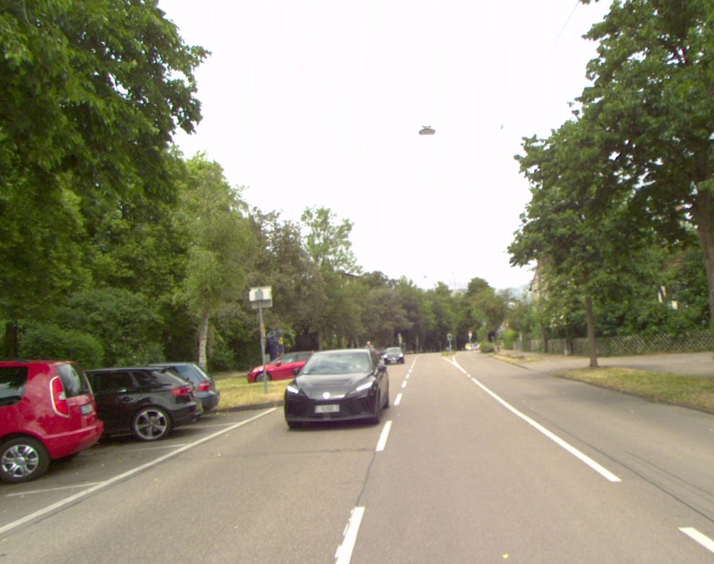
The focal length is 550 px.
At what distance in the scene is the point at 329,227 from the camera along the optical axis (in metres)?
55.0

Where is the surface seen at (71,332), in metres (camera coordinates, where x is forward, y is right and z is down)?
(26.45, -12.84, 2.43)

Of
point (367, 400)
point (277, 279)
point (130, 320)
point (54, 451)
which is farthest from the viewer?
point (277, 279)

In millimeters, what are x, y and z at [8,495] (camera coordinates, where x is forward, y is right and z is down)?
(7271, -4412, 2734)

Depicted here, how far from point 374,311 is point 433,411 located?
6015 centimetres

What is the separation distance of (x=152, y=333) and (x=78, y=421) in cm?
2625

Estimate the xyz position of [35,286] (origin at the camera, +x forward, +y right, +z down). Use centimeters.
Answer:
(2108, -1132, 32)

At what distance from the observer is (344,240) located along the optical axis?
5674 cm

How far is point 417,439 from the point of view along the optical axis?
937 centimetres

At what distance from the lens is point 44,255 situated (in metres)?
21.8

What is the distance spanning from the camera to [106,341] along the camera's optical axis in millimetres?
28545

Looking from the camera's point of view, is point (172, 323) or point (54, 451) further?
point (172, 323)

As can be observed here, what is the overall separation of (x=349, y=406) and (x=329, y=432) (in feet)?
3.50

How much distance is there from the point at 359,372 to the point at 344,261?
41.1m

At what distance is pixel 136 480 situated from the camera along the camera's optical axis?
762 cm

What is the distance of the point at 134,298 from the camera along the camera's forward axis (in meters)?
30.4

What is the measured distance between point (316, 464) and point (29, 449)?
3.69m

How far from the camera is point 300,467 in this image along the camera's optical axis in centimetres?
763

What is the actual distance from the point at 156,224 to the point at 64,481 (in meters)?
30.1

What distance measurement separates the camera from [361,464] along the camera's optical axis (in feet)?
24.9

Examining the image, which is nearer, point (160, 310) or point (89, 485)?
point (89, 485)

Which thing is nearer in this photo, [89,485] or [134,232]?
[89,485]

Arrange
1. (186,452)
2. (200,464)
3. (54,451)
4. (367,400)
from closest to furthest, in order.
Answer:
1. (54,451)
2. (200,464)
3. (186,452)
4. (367,400)
